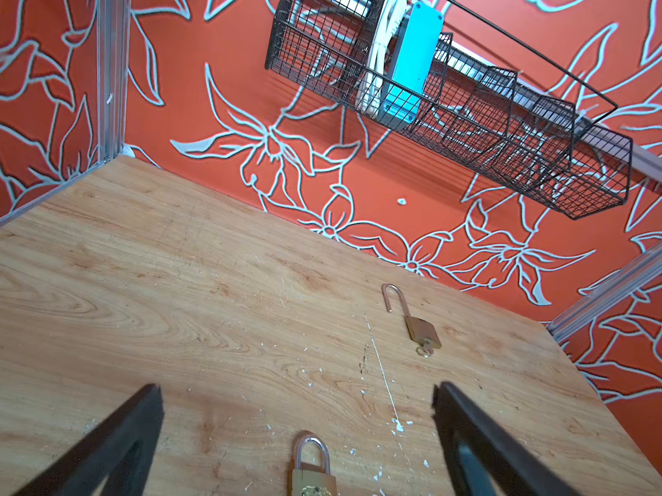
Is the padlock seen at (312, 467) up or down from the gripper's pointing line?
down
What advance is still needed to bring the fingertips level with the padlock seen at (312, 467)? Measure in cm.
about 9.9 centimetres
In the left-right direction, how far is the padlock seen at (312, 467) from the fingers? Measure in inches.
right by 0.7 inches
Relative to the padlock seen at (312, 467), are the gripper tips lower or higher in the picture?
higher
